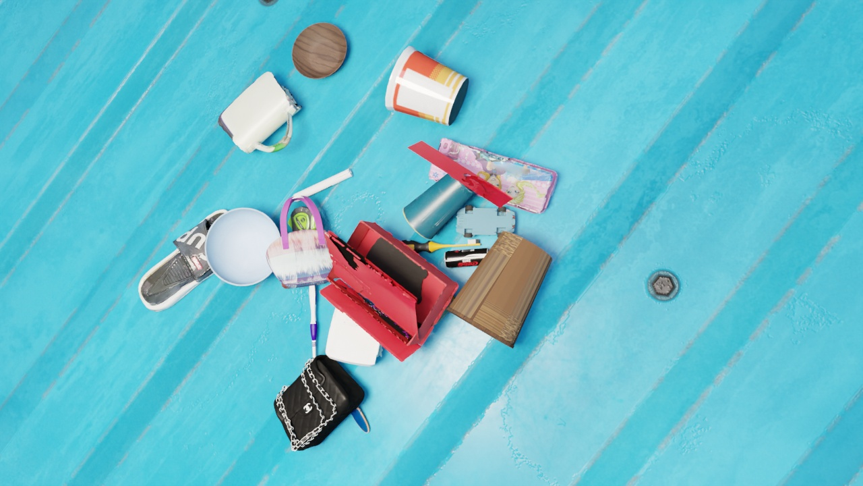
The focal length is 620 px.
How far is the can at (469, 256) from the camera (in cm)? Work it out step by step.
Edges: (444, 257), (487, 253)
Physical size ≈ 7.8 cm
Apparent size = √((487 − 444)² + (257 − 253)²) = 43 px
Depth = focal length × physical size / apparent size = 620 × 7.8 / 43 = 112.5 cm
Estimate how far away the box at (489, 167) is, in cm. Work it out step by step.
Edges: (432, 165), (549, 201)
Physical size ≈ 22.3 cm
Apparent size = √((549 − 432)² + (201 − 165)²) = 122 px
Depth = focal length × physical size / apparent size = 620 × 22.3 / 122 = 113.3 cm
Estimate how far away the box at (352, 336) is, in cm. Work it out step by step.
Edges: (327, 335), (382, 350)
Physical size ≈ 10.7 cm
Apparent size = √((382 − 327)² + (350 − 335)²) = 57 px
Depth = focal length × physical size / apparent size = 620 × 10.7 / 57 = 116.4 cm
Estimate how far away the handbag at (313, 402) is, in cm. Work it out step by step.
Edges: (291, 448), (360, 385)
Physical size ≈ 17.1 cm
Apparent size = √((360 − 291)² + (448 − 385)²) = 93 px
Depth = focal length × physical size / apparent size = 620 × 17.1 / 93 = 114.0 cm
